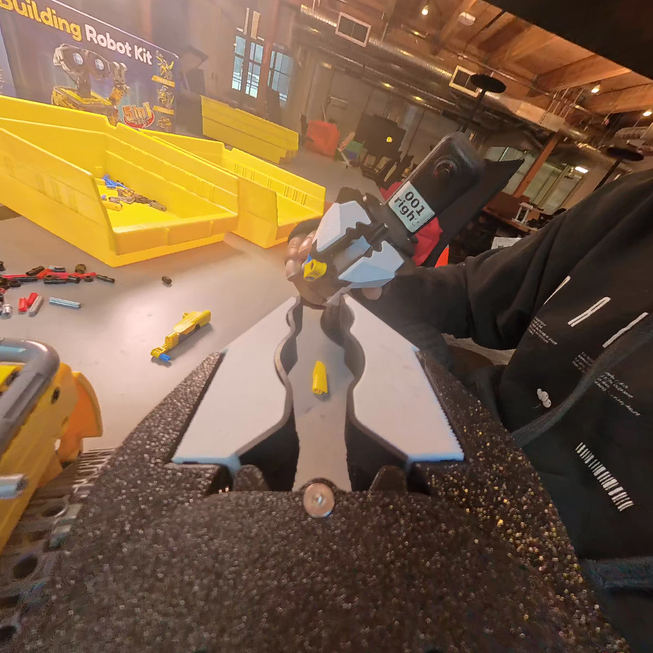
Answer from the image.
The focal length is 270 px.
How far does the camera sit from the point at (416, 192), in cm? No need to be exact. Format: JSON
=> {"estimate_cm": 25}
For this image, determine the depth of the point at (431, 381). (Unit: cm) No need to be exact. Format: JSON
=> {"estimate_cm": 8}
Range to the point at (14, 432), in cm? No need to be exact. Format: JSON
=> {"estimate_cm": 7}
camera to the point at (362, 158) distance pls
(Unit: cm) No need to be exact. Format: JSON
=> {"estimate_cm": 381}
depth check: the point at (133, 303) beyond the point at (245, 35)? Format: JSON
=> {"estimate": false}
Estimate depth: the point at (638, 103). (Unit: cm) No need to be exact. Format: JSON
=> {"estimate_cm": 401}
